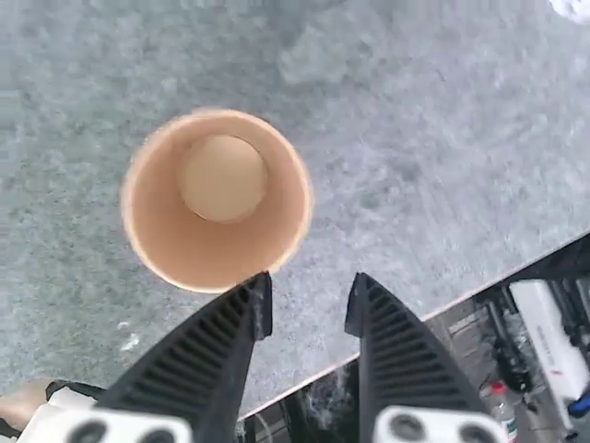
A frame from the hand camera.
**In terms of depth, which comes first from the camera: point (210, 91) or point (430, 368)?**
point (430, 368)

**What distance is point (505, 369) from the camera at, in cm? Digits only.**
108.3

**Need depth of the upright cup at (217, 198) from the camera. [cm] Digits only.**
24.3

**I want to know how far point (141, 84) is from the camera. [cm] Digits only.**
22.9

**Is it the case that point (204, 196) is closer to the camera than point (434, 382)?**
no

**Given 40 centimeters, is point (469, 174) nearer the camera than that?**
yes

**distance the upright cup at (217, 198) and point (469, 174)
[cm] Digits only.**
16.3

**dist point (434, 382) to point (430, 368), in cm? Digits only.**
0.4

